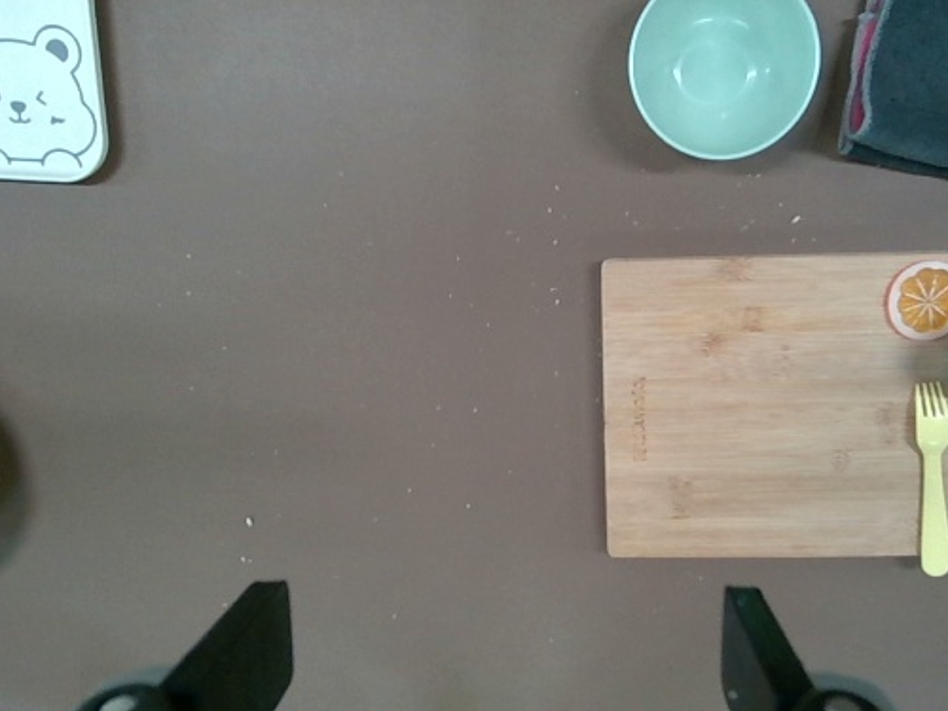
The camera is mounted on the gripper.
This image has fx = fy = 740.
How far must I push the gripper forward so the fingertips line up with the bamboo cutting board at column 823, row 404? (Unit: centimetres)
Roughly 37.8cm.
How big is the sideways gap from the hand to the bamboo cutting board, and which way? (Unit: centimetres)
Close to 20.9cm right.
